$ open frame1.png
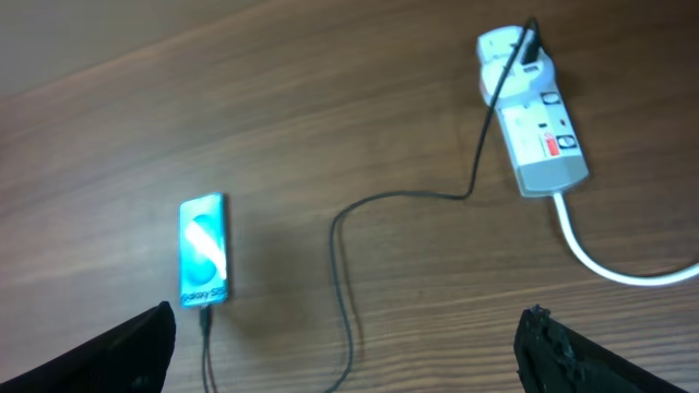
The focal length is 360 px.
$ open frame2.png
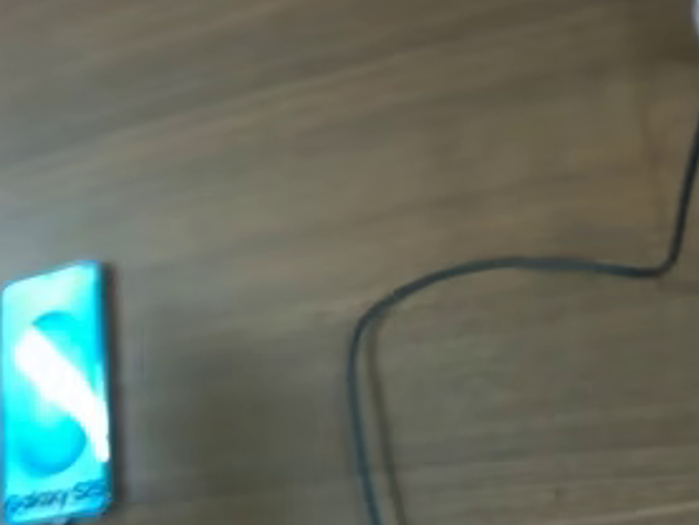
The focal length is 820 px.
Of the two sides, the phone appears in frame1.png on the left.
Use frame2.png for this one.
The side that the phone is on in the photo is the left.
